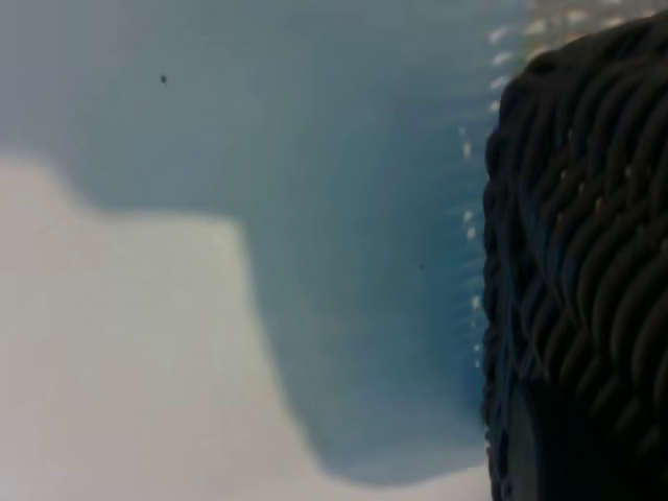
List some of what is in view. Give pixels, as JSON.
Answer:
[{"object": "woven wall", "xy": [585, 261]}]

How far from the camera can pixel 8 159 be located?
0.120m

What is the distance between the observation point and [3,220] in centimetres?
12.6
